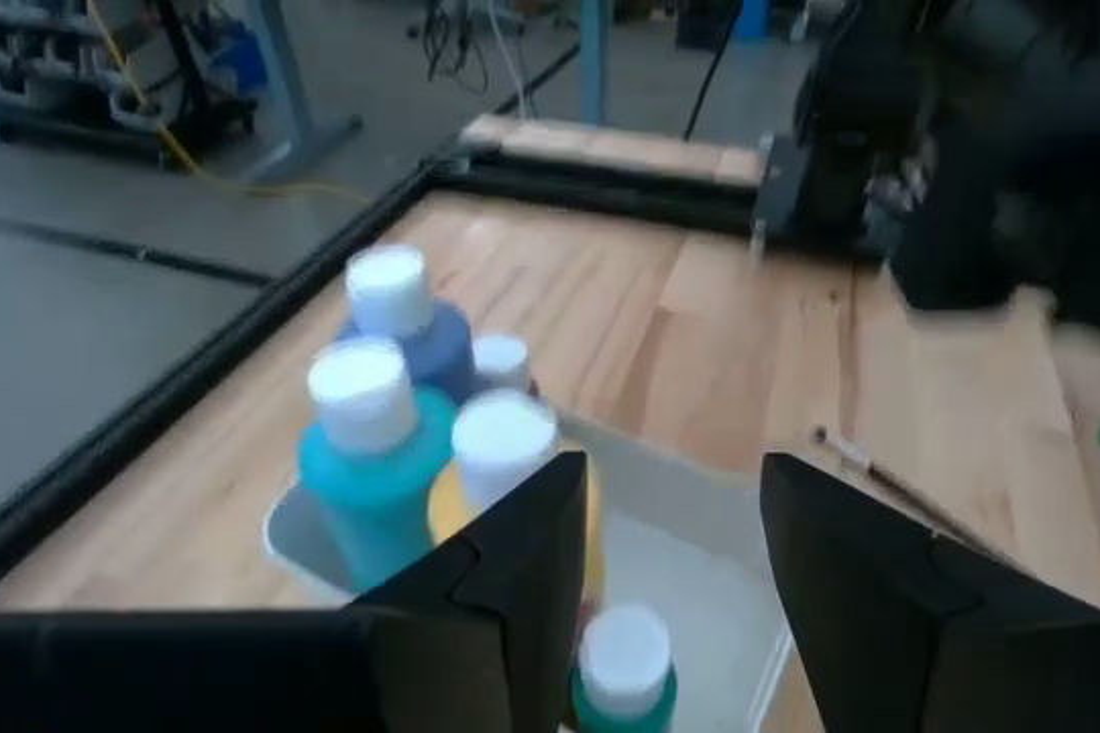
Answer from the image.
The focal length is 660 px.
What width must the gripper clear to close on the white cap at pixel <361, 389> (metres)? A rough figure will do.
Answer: 0.03 meters
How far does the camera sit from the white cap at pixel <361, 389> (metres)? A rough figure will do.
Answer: 0.18 meters
